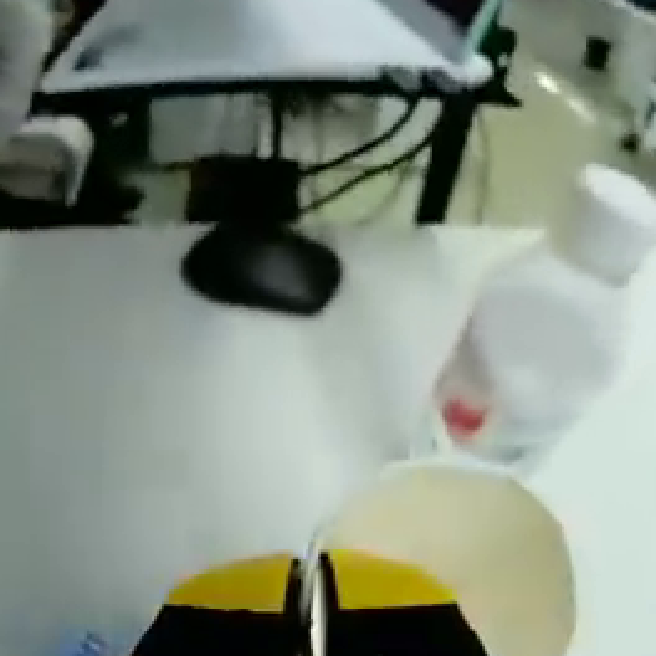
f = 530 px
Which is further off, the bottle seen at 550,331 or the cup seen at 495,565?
The bottle.
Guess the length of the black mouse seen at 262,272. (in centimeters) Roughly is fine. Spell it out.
Ten centimetres.
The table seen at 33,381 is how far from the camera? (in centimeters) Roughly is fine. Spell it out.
Twenty-seven centimetres.
